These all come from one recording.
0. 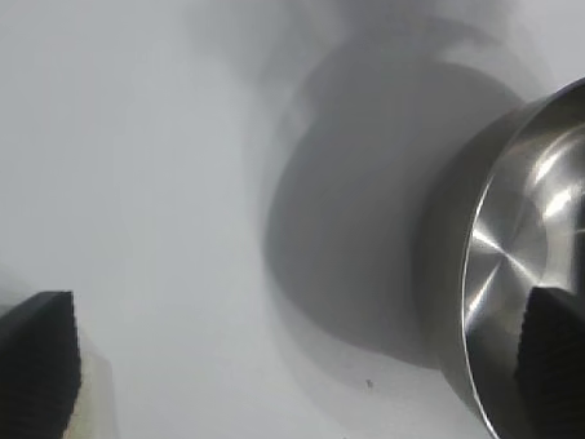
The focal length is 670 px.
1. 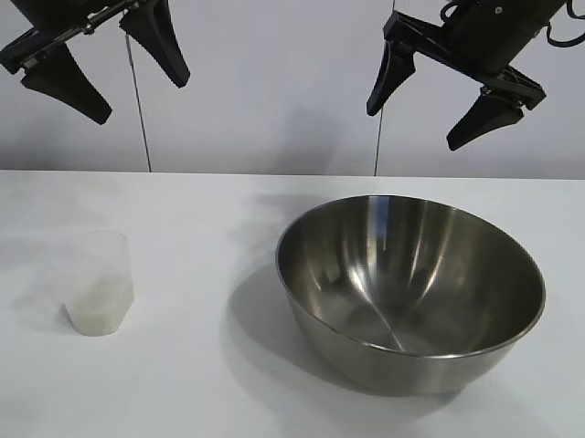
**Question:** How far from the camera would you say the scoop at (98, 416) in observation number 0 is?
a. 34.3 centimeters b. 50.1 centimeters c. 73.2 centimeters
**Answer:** a

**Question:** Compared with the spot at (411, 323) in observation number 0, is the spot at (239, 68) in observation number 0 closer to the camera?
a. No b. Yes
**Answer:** b

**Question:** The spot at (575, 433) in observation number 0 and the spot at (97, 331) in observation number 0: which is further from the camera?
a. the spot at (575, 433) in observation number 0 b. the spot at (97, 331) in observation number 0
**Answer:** b

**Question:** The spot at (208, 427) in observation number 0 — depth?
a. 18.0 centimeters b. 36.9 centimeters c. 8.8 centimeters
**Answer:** b

